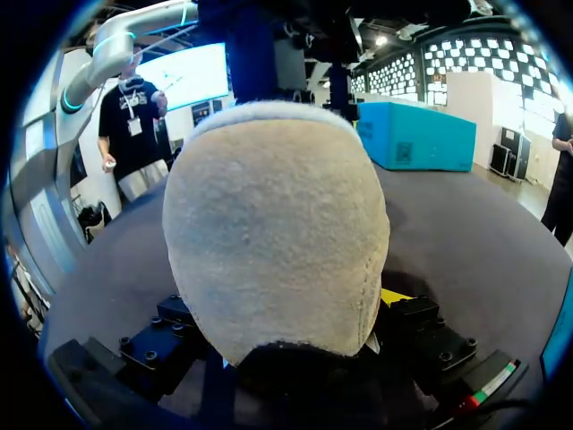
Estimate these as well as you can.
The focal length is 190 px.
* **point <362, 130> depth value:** 43.1 cm.
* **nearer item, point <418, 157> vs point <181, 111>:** Point <418, 157>.
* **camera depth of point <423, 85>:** 332.0 cm.
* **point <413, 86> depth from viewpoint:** 354.7 cm.
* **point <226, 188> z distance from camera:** 4.0 cm.
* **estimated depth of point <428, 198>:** 24.0 cm.
